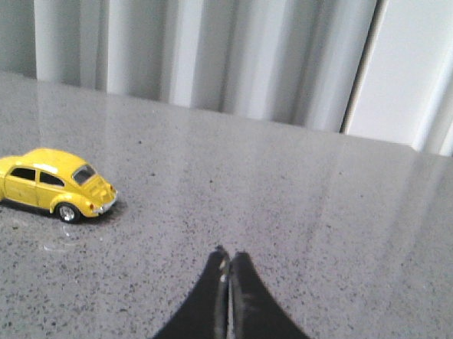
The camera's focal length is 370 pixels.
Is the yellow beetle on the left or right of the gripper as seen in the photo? Left
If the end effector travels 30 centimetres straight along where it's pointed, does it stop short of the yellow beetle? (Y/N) N
